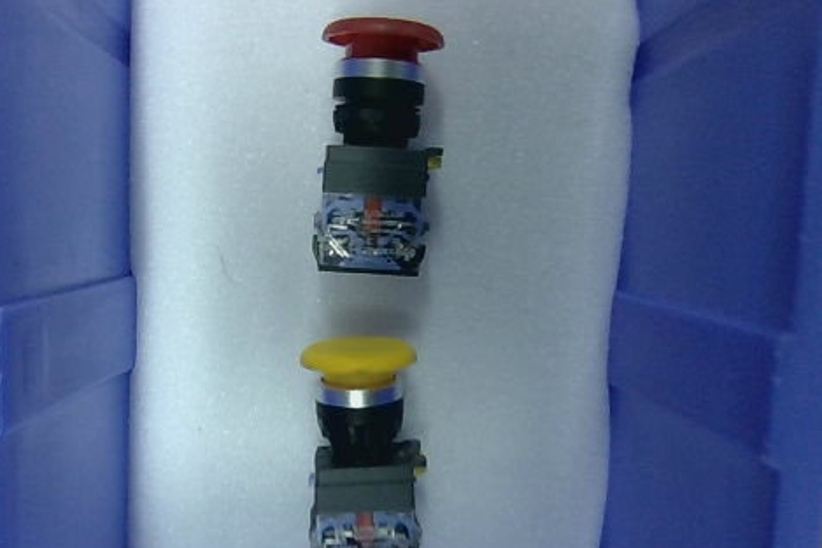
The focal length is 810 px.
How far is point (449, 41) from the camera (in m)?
0.274
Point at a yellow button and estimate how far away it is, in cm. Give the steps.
Pixel: (356, 359)
Edge pixels: (300, 362), (414, 362)
Span in pixels = 414 - 300 = 114 px
Physical span ≈ 3.8 cm
Depth = focal length · physical span / span in pixels = 810 · 3.8 / 114 = 27.0 cm
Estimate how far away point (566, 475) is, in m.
0.292
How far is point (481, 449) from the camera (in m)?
0.292
